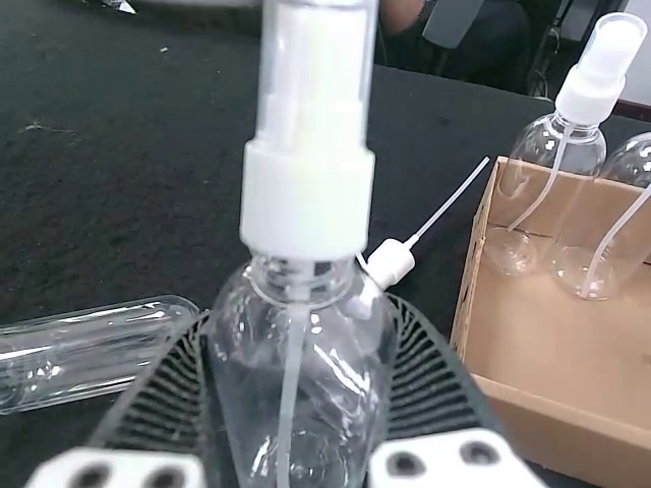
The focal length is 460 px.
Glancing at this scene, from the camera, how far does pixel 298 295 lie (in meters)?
0.097

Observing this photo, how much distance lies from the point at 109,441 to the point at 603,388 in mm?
298

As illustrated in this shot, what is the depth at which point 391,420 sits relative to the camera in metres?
0.088

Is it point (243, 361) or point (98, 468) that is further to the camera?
point (243, 361)

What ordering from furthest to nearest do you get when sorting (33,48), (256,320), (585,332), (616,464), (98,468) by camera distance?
(33,48) → (585,332) → (616,464) → (256,320) → (98,468)

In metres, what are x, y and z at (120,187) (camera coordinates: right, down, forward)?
(-0.165, -0.043, 0.386)

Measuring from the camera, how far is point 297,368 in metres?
0.102

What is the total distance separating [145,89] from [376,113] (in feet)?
0.785

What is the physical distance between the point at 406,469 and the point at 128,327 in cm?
25.5

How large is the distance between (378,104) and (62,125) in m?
0.307

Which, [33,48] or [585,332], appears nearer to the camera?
[585,332]

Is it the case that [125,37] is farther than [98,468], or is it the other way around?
[125,37]

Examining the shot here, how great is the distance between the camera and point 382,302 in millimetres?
111

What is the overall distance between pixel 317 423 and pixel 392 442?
0.093 feet

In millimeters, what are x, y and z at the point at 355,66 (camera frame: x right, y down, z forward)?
(6, -30, 81)

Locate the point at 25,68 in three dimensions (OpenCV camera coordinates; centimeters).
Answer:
(-32.1, -18.7, 50.6)

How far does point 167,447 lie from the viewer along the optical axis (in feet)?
0.276

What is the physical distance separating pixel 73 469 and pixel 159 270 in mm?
267

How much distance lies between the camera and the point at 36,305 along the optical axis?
306 millimetres

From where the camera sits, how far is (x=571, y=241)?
1.038 ft

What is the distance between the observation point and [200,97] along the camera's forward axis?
474 millimetres

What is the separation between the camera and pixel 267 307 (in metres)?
0.100

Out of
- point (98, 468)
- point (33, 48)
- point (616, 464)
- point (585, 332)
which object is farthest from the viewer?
point (33, 48)
